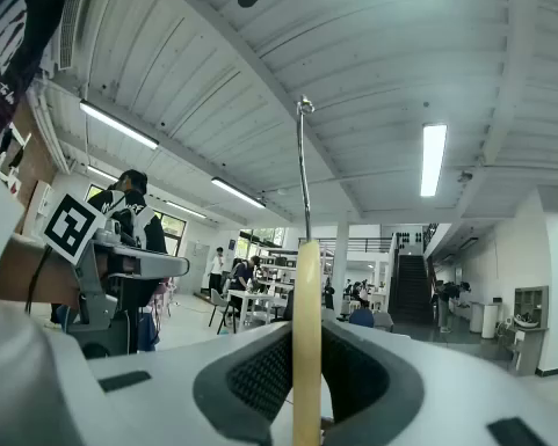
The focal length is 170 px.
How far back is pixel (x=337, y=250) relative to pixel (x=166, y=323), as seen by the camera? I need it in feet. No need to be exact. The gap is 3 ft.
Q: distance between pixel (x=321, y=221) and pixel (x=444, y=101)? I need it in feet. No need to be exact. Just about 11 ft.
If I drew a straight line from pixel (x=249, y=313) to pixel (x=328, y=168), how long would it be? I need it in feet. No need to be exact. 12 ft
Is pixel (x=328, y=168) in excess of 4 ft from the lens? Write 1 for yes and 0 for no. 1
